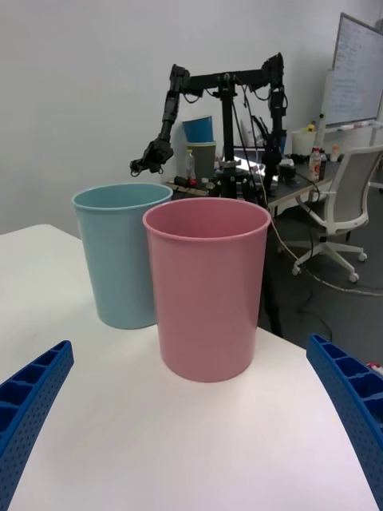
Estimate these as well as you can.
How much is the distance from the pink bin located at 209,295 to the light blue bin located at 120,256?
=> Approximately 17.8 cm.
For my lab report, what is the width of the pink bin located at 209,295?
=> Somewhere near 14.1 cm.
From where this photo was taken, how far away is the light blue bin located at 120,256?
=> The depth is 48.2 cm.
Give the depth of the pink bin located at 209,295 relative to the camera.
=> It's about 36.8 cm away.
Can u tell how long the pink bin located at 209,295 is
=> 26.6 cm, roughly.
